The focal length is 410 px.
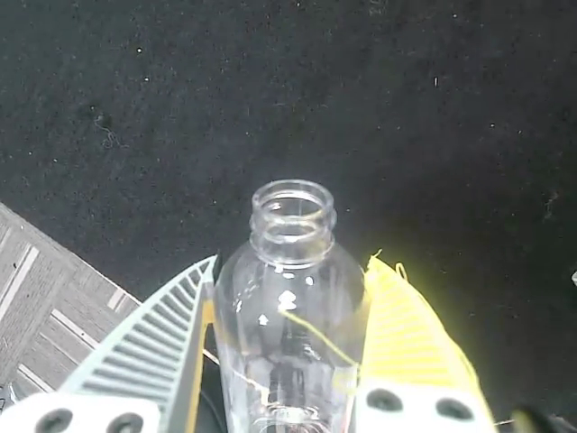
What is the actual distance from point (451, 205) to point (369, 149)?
0.158ft

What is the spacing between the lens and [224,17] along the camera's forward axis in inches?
7.43

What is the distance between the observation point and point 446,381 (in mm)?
84

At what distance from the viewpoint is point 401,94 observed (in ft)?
0.645

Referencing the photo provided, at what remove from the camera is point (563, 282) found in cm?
18.9

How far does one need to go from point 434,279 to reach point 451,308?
0.017 meters

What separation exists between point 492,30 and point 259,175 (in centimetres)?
12.7

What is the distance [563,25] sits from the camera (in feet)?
0.582

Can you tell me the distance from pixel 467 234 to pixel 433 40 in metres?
0.093

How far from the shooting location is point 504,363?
20.3 cm

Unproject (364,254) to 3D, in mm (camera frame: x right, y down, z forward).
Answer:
(40, 21, 215)

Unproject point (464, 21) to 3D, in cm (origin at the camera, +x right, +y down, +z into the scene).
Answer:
(8.0, -8.8, 18.6)

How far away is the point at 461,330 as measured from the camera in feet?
0.677

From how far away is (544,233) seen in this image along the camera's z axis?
188 millimetres

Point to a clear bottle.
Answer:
(290, 270)
